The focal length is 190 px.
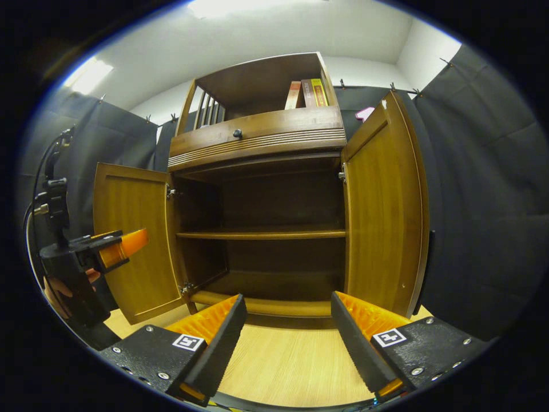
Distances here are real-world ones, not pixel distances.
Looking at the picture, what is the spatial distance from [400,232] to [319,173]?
25.24 inches

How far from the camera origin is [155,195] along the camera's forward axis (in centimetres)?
48.9

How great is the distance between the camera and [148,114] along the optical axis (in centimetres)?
134.6

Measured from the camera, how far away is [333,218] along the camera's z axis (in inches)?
29.91

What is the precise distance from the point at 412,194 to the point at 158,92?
263.0 centimetres

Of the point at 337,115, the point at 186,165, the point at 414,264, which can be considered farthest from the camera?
the point at 186,165

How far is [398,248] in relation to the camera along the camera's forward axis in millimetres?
173

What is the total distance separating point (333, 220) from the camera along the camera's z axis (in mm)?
759

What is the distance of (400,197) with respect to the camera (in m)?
0.168

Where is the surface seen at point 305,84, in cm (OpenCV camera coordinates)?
(12.3, -57.2, 59.5)

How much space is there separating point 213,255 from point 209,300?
0.848 feet

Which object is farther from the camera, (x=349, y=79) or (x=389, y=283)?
(x=349, y=79)

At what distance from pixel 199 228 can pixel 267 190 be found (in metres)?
0.357

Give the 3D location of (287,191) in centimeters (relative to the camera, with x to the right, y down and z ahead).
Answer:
(6.0, -7.1, 81.5)

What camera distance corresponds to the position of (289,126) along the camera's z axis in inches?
17.71

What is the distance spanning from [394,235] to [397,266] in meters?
0.043

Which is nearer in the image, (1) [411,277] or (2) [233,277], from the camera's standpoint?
(1) [411,277]

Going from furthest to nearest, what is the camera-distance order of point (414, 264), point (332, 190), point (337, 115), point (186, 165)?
1. point (332, 190)
2. point (186, 165)
3. point (337, 115)
4. point (414, 264)

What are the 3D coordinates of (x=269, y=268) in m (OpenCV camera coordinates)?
(-0.028, 0.342, 0.832)

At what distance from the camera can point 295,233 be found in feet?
1.518

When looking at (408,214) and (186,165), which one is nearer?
(408,214)

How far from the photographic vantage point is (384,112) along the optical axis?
16.2cm

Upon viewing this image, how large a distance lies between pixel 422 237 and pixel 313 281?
666mm
